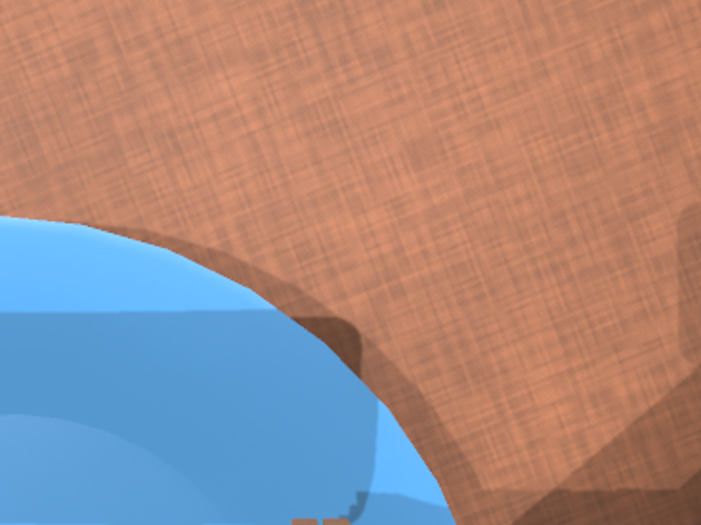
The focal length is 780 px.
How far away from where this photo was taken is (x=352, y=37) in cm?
18.7

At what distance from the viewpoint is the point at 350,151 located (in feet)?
0.619

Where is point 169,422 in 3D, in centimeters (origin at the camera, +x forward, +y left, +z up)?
(18.2, 4.3, -3.8)

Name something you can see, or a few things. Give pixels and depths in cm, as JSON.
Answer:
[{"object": "plate", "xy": [4, 468], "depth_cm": 18.2}]

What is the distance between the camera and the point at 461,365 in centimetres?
19.5

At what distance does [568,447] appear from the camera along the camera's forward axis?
199 mm

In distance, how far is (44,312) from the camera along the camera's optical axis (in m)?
0.170

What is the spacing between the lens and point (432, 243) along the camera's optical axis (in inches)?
7.57

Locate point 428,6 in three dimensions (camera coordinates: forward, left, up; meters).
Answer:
(0.188, -0.018, 0.061)

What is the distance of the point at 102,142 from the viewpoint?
0.183 metres

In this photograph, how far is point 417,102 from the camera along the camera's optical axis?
18.9 cm
